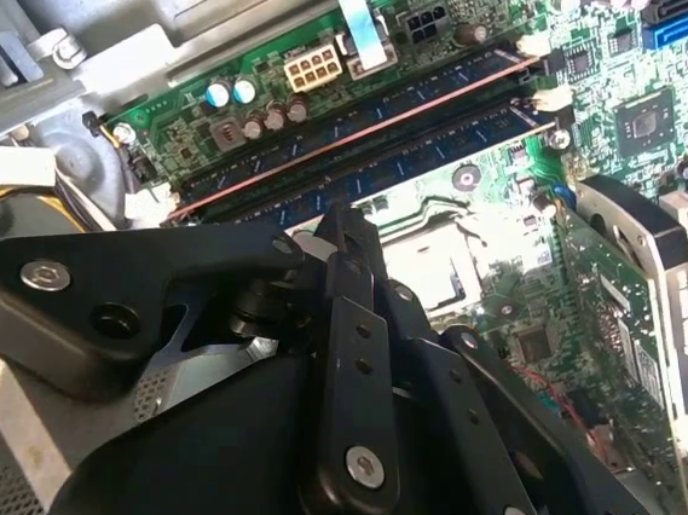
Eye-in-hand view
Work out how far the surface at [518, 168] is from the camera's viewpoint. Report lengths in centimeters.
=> Approximately 20 centimeters.
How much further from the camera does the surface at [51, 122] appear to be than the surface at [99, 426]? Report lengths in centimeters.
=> Approximately 13 centimeters.
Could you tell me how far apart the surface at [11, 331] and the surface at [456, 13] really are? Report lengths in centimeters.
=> Approximately 17 centimeters.
